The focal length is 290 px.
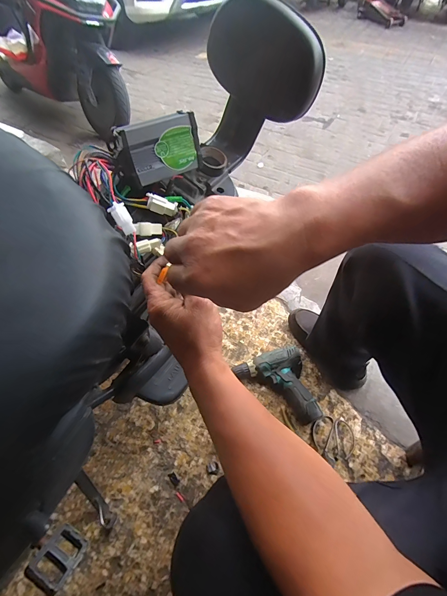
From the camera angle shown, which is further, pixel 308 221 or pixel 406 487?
pixel 406 487

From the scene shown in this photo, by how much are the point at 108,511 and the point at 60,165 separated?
1373 millimetres

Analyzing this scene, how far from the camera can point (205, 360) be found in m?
0.290

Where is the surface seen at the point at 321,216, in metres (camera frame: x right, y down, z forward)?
(0.067, -0.056, 0.202)

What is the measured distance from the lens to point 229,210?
0.739 ft

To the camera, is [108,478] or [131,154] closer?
[131,154]

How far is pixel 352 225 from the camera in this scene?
203mm

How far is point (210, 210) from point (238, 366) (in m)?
0.595

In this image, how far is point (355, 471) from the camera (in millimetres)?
653

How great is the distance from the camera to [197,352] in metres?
0.293

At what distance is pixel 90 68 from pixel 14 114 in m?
0.788

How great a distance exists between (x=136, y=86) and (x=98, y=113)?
2.639 feet

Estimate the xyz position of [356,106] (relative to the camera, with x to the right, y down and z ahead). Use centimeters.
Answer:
(89.5, -129.4, 198.5)

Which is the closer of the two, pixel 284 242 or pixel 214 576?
pixel 284 242

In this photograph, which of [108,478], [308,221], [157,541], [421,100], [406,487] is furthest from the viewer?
[421,100]

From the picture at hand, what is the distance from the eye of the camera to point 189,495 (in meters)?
0.635

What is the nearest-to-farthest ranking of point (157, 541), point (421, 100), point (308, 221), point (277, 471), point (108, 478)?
point (308, 221), point (277, 471), point (157, 541), point (108, 478), point (421, 100)

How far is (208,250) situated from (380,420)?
2.353ft

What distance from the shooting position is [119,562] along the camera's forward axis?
1.864 feet

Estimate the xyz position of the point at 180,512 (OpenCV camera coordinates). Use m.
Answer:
(-0.090, 0.450, 0.617)

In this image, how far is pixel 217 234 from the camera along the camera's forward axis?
21.8 centimetres

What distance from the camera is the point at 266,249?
0.207 meters

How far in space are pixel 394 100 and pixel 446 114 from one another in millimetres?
337
